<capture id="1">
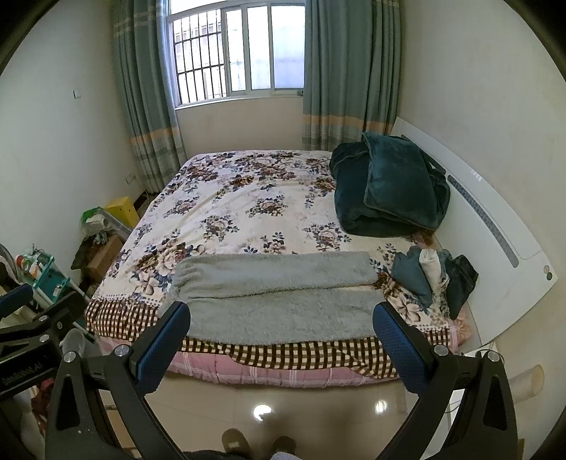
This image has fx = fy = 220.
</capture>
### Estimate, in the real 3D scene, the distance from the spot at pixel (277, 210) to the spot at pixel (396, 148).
Around 79 cm, point to point.

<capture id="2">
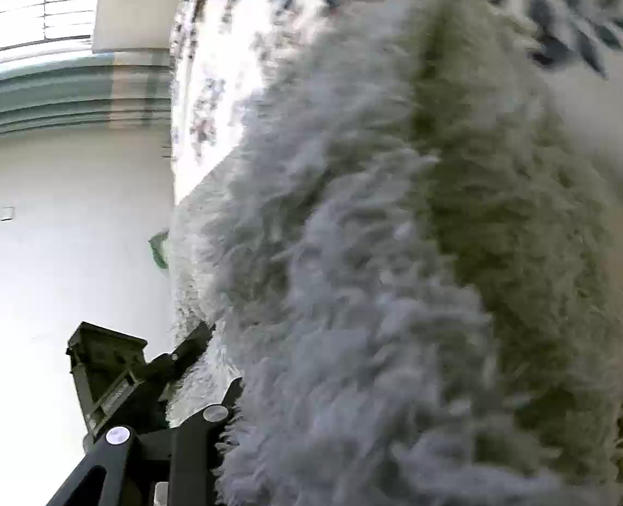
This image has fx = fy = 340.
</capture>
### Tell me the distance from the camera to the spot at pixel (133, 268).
Depth: 181 cm.

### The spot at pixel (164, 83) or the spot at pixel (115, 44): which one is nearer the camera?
The spot at pixel (115, 44), by the look of it.

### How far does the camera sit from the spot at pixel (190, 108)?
That's 80 cm.

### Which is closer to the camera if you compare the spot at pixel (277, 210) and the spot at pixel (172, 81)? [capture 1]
Going with the spot at pixel (277, 210).

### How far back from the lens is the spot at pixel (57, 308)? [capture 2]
148 cm from the camera.

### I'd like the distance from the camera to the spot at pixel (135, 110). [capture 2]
Roughly 184 cm from the viewpoint.

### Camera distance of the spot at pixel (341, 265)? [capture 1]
It's 93 cm away.

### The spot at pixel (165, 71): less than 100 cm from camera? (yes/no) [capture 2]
No.

